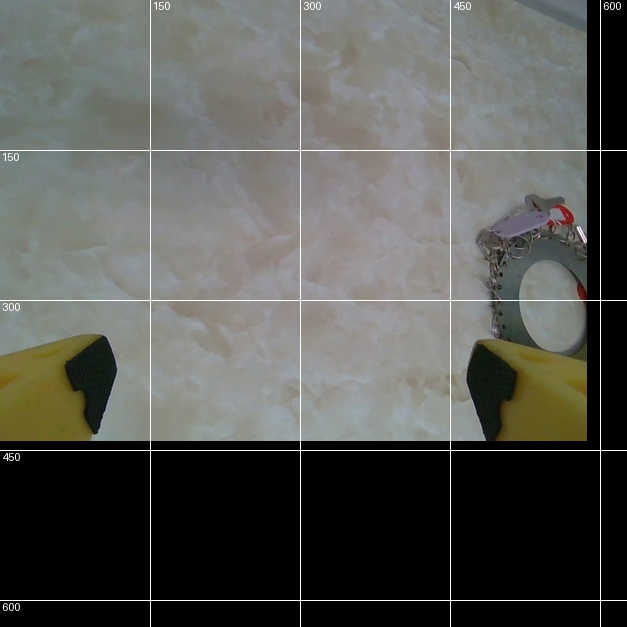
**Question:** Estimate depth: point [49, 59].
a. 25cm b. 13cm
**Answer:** a

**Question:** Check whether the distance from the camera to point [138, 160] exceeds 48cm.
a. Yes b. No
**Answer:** b

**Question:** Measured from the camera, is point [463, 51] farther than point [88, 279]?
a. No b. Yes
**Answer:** b

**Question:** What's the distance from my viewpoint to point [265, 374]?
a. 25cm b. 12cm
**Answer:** a

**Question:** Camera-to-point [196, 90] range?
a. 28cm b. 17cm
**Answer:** a

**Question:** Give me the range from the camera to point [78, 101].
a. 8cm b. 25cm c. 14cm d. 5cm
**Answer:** b

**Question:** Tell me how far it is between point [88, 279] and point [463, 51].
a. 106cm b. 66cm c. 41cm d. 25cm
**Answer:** c

